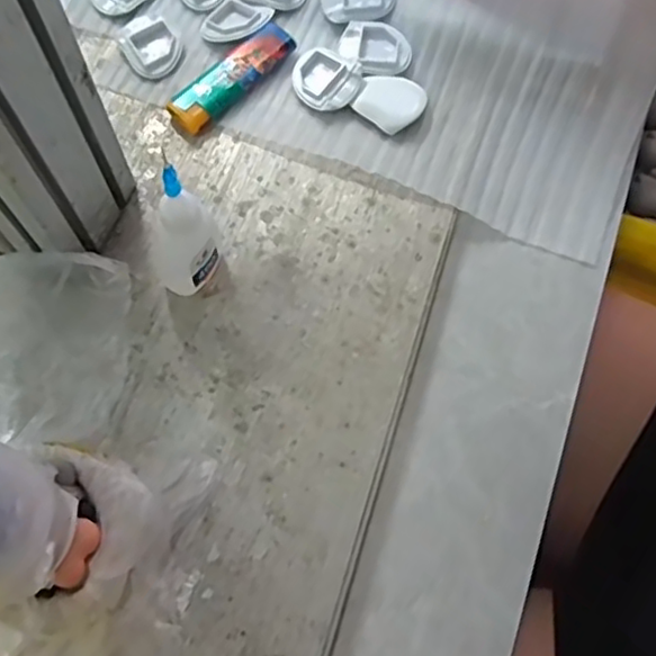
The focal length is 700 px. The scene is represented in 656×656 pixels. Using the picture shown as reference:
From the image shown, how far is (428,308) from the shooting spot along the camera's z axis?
337 mm

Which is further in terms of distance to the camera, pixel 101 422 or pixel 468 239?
pixel 468 239

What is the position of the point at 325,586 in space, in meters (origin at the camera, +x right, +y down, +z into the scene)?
(-0.001, 0.105, 0.294)

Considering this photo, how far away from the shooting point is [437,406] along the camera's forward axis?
0.332m

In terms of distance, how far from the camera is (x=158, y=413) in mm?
316

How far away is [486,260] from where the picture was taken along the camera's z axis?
358mm

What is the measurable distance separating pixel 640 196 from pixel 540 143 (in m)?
0.270

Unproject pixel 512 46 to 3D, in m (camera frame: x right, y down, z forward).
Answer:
(0.100, -0.152, 0.372)

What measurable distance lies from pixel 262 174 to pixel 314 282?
0.217 ft

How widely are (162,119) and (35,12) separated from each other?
0.145m

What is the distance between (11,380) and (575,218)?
288 millimetres

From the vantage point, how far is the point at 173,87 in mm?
371

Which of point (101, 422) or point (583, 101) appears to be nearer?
point (101, 422)

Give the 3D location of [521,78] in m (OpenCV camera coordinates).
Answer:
(0.105, -0.135, 0.374)

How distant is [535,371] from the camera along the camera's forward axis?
1.116ft

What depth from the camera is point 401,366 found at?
32.8 centimetres

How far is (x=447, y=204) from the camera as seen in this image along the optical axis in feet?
1.161

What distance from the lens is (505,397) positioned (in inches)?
13.20

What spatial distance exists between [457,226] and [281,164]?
9.7 cm

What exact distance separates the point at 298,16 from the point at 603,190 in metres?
0.196

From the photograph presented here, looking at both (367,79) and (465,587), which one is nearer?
(465,587)
